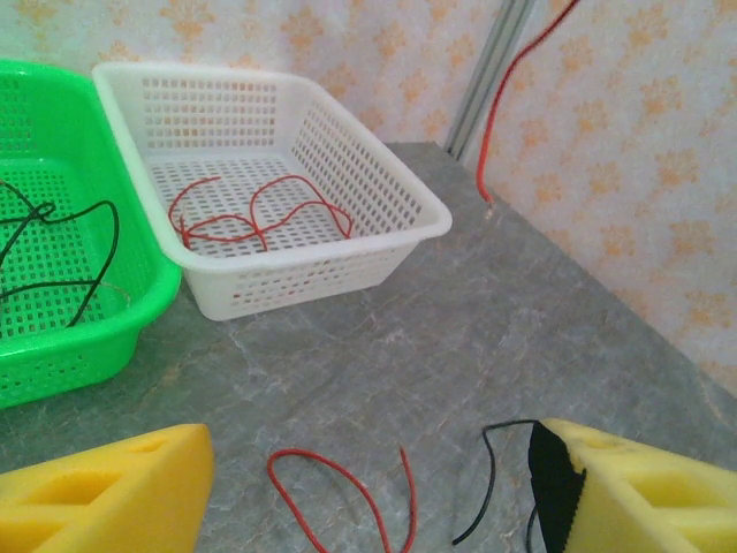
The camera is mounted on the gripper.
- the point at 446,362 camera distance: 17.3 inches
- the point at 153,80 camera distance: 20.1 inches
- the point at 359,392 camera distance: 15.2 inches
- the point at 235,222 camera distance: 19.6 inches
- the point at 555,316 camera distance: 21.4 inches
